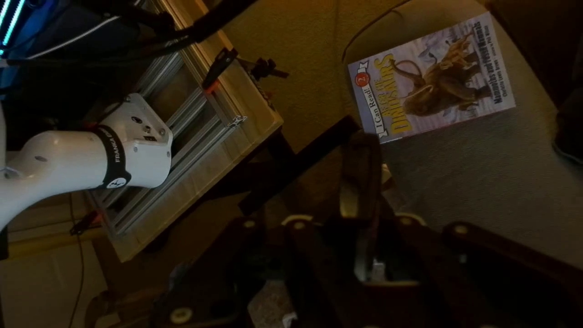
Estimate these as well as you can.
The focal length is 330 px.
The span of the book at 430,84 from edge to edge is 6.0 inches.
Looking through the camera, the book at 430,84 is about 21.8 inches away.
